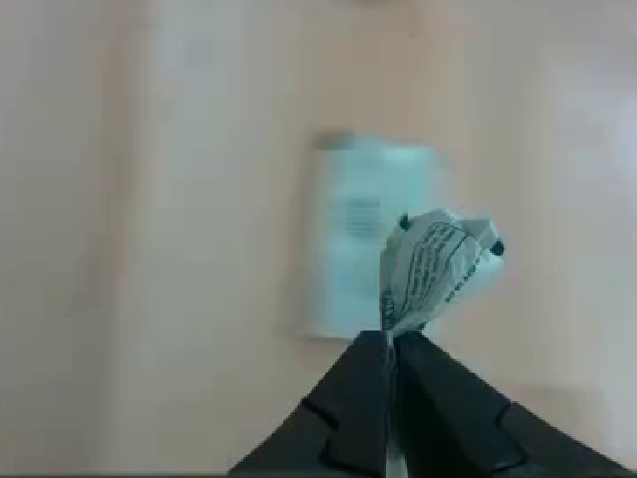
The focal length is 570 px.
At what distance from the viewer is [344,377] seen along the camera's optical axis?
0.083 metres

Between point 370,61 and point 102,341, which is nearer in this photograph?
point 102,341

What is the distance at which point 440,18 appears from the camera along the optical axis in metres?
0.192

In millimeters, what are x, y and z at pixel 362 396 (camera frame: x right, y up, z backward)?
(6, -21, -76)

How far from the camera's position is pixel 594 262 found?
17.5cm

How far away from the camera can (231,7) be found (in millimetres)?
176

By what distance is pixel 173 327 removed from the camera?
0.143 metres

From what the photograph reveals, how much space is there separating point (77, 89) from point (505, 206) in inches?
5.00

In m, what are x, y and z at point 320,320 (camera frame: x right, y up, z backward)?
(0.001, -0.022, -0.150)

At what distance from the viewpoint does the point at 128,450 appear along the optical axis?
13.2 centimetres

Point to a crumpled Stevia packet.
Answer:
(438, 266)

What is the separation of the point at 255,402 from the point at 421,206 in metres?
0.072

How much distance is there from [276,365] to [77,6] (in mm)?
114

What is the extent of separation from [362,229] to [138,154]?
2.50 inches

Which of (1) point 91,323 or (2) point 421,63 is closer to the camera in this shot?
(1) point 91,323

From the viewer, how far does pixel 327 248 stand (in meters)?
0.157

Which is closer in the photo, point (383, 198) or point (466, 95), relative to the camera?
point (383, 198)

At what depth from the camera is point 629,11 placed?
213 mm
